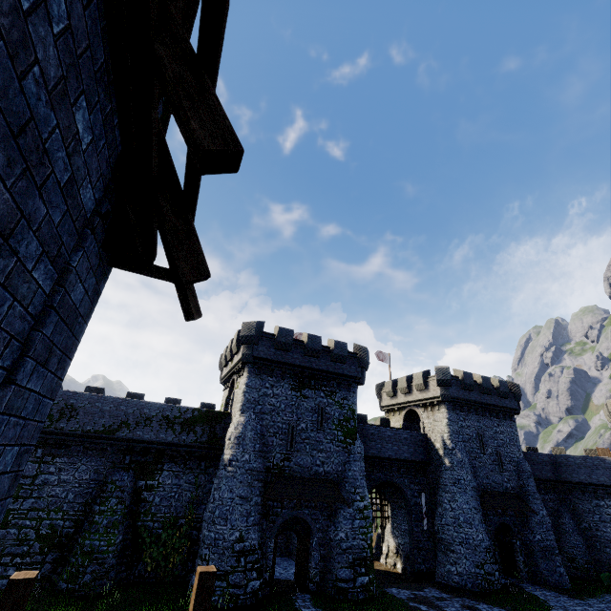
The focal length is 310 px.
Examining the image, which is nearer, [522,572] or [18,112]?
[18,112]

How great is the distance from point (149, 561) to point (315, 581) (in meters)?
10.6

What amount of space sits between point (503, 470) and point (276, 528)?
23028mm

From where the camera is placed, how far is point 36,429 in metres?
2.57

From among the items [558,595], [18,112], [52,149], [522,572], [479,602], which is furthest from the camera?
[522,572]

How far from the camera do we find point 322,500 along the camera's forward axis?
20859 millimetres

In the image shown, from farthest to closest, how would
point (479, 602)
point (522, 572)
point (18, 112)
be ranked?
point (522, 572)
point (479, 602)
point (18, 112)

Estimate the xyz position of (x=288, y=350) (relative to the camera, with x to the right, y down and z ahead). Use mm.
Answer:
(-1336, 3625, 24422)

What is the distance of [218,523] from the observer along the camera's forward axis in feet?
60.1

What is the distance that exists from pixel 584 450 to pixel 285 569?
3636cm

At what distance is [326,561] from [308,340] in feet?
49.5

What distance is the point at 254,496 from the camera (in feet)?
64.4

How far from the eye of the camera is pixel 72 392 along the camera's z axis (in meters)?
20.5

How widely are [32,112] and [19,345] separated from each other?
1443 mm

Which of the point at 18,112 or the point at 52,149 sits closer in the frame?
the point at 18,112

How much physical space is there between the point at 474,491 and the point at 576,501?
1501 cm

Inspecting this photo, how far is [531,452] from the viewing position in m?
33.7

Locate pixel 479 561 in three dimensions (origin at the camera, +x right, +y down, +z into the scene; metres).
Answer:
(13.51, 19.88, 23.69)

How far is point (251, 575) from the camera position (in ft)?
58.3

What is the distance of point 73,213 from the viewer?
7.56 ft

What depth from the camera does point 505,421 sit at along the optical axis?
32156 mm

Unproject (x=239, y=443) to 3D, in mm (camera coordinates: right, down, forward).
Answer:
(-4479, 9313, 20625)

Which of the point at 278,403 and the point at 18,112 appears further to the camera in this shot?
the point at 278,403
